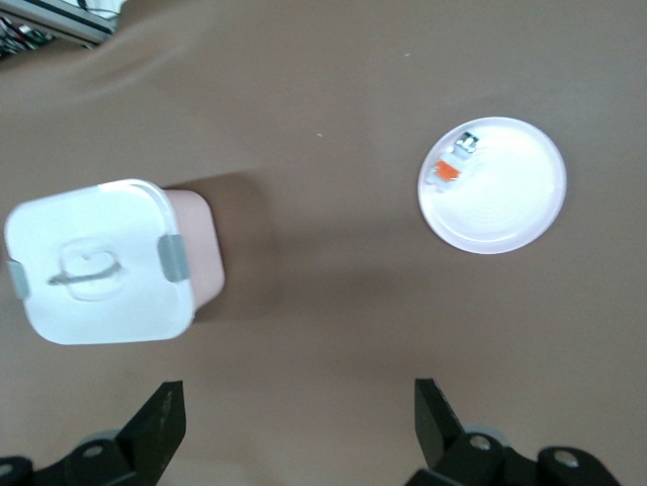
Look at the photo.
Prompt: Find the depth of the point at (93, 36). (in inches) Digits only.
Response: 25.3

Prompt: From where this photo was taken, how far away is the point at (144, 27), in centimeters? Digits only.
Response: 65.3

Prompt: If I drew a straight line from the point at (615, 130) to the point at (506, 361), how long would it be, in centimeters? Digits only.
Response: 34.4

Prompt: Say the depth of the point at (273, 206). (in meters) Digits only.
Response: 0.649

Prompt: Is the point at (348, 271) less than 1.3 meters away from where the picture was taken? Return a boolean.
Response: true

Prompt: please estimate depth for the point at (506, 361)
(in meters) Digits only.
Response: 0.579

